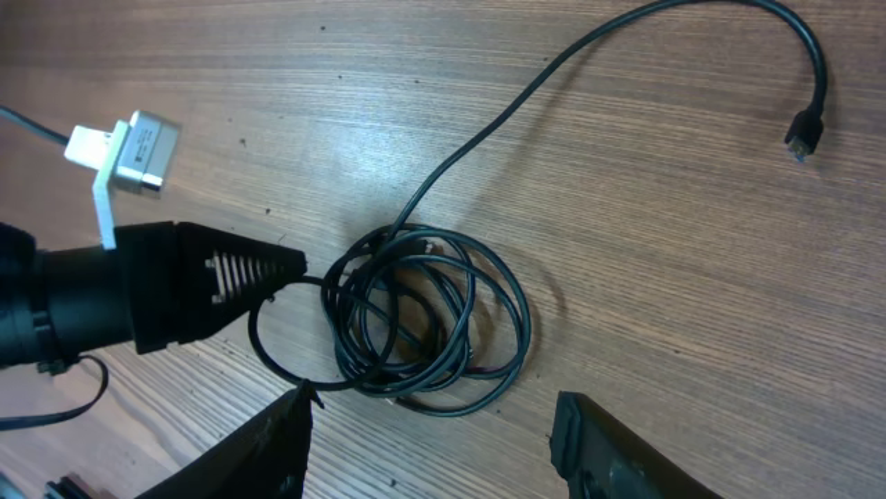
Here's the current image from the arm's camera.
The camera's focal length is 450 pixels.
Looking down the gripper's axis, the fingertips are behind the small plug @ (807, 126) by 18 centimeters.
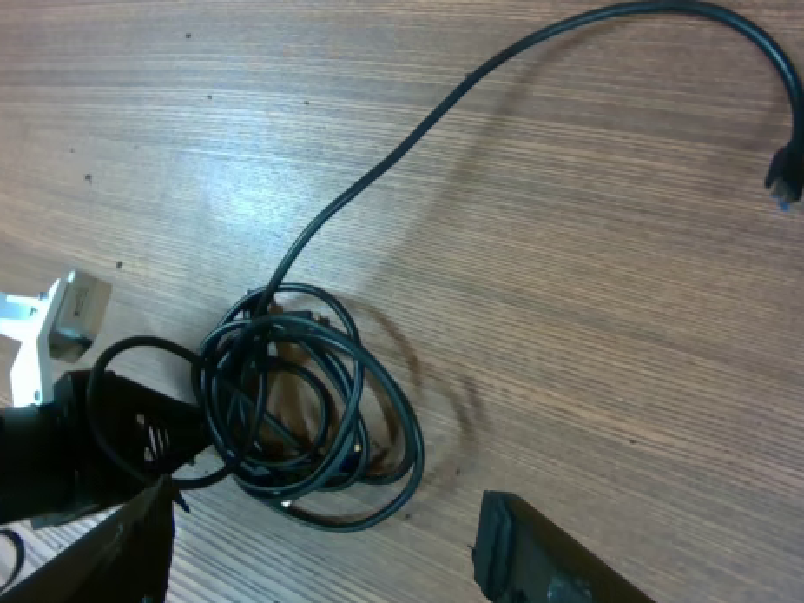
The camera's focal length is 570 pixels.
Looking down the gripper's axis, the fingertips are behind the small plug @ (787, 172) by 19 centimeters.
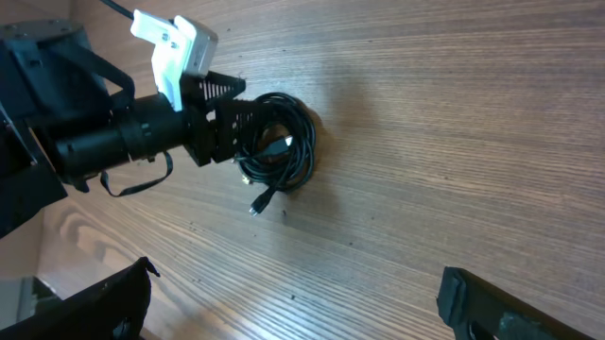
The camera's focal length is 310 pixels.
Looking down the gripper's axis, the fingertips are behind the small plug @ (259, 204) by 25 centimeters.
